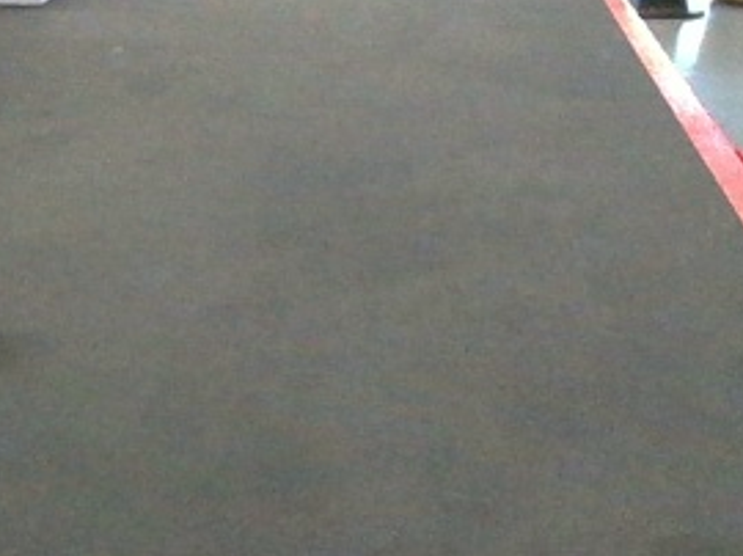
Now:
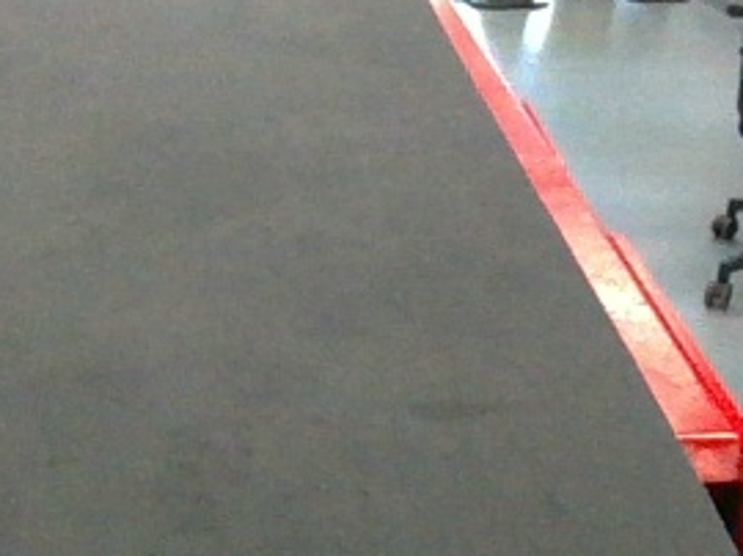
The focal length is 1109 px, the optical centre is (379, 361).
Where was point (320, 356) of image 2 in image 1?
[532, 462]
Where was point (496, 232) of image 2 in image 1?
[722, 309]
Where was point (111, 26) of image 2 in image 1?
[279, 40]
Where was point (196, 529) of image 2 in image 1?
out of view
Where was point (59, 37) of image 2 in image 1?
[225, 51]
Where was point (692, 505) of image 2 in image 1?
out of view
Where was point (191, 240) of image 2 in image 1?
[375, 301]
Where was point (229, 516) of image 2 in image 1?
out of view
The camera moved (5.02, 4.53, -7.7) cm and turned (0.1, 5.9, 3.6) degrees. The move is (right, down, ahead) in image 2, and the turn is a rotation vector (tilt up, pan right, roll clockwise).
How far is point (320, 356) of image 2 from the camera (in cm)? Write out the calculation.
In image 1: (532, 462)
Lens distortion: small
Corrected for the turn = (532, 462) rotated by (-0.1, -5.9, -3.6) degrees = (423, 457)
Shift in x = 423 - 320 = 103 px
Pixels from centre = 423 - 379 = 44 px
Depth = (focal length * move right - pixels from centre * move ahead) / shift = (1109 * 5.02 - 44 * (-7.7)) / 103 = (5567.18 - (-338.8)) / 103 = 5905.98 / 103 = 57.3 cm
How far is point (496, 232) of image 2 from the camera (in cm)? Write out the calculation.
In image 1: (722, 309)
Lens distortion: small
Corrected for the turn = (722, 309) rotated by (-0.1, -5.9, -3.6) degrees = (597, 295)
Shift in x = 597 - 496 = 101 px
Pixels from centre = 597 - 379 = 218 px
Depth = (focal length * move right - pixels from centre * move ahead) / shift = (1109 * 5.02 - 218 * (-7.7)) / 101 = (5567.18 - (-1678.6)) / 101 = 7245.78 / 101 = 71.7 cm
